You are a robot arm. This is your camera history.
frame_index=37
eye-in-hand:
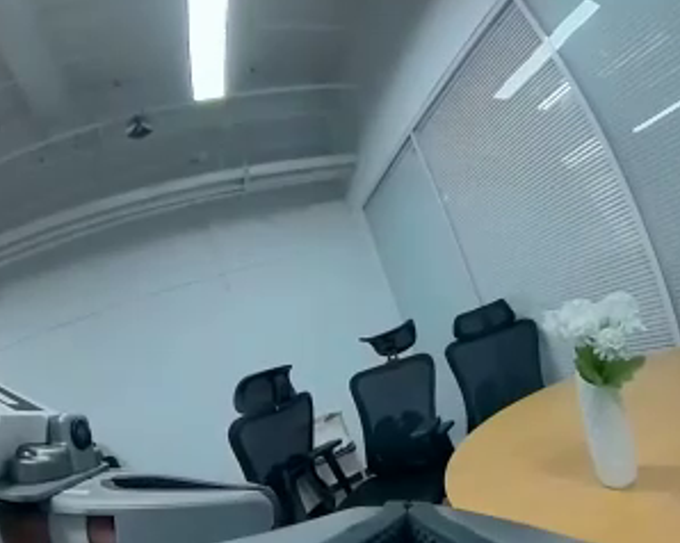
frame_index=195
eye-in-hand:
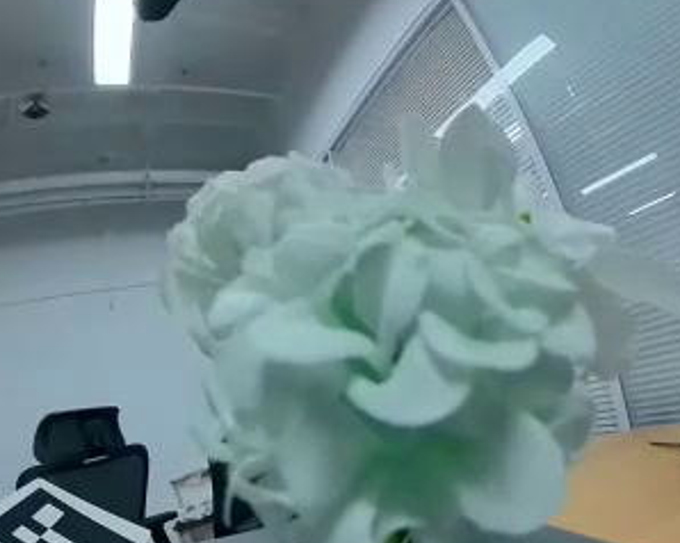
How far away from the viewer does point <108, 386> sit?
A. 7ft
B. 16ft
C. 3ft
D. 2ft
A. 7ft
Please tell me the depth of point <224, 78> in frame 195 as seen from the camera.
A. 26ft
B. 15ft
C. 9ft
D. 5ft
C. 9ft
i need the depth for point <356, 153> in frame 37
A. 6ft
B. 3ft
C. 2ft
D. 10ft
D. 10ft
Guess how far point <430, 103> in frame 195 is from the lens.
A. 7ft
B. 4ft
B. 4ft
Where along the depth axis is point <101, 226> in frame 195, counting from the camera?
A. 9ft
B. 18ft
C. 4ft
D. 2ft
A. 9ft
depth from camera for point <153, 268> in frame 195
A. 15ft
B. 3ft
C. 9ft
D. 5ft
C. 9ft
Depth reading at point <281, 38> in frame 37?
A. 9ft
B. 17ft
A. 9ft
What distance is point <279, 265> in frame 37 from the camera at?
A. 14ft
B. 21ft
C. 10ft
C. 10ft
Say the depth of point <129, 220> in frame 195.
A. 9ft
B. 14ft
A. 9ft
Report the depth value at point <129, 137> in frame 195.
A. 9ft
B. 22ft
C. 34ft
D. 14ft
A. 9ft
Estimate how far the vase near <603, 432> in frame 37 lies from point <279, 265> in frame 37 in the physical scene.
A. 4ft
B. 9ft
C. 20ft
B. 9ft
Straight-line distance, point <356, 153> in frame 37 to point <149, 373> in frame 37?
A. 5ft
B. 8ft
B. 8ft
